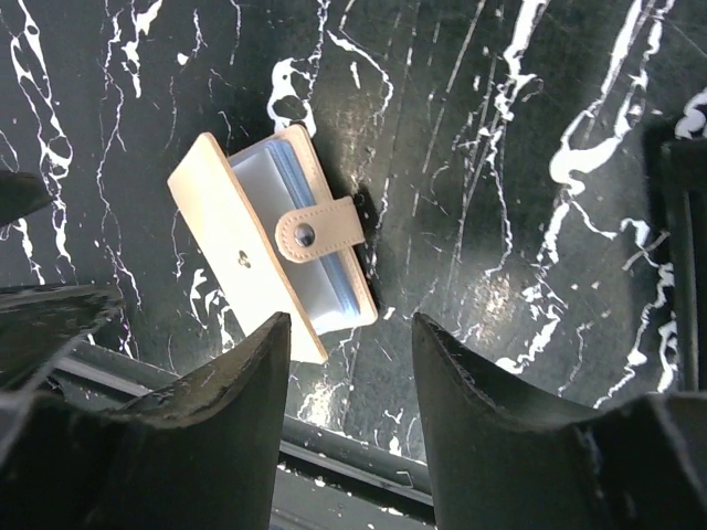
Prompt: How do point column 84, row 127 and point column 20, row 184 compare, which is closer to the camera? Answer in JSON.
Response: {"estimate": "point column 20, row 184"}

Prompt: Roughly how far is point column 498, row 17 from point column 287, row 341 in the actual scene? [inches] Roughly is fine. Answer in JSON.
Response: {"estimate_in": 6}

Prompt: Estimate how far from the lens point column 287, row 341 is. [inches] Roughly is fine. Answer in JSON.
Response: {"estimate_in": 5}

